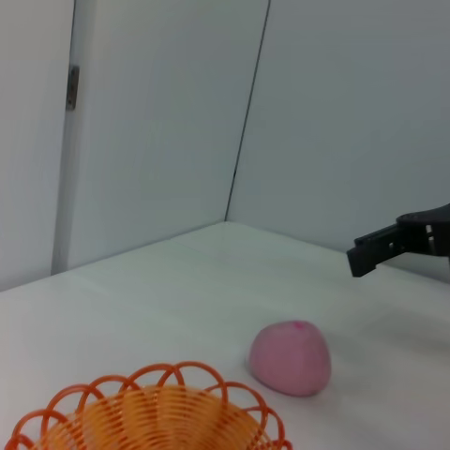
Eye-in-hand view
Question: Work out how far the basket at (x=153, y=416) is from the peach at (x=292, y=356).
Answer: 131 millimeters

Question: To pick up the peach, how wide is it across?
Answer: 65 millimeters

Question: What is the distance between the camera and the peach?
Answer: 439 millimeters

